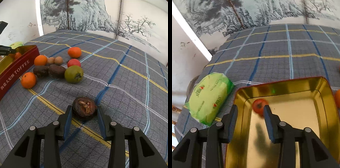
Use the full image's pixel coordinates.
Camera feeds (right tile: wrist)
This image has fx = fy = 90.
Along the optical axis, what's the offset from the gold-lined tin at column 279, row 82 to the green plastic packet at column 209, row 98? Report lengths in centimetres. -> ~3.0 cm.
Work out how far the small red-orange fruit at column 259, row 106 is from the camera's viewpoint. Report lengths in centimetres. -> ~16.2 cm.
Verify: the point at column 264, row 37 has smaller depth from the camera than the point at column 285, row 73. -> No.
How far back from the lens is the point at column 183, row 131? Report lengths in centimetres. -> ~19.2 cm.
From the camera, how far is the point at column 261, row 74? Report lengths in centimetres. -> ~23.5 cm.
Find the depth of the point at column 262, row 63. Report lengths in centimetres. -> ~26.1 cm.
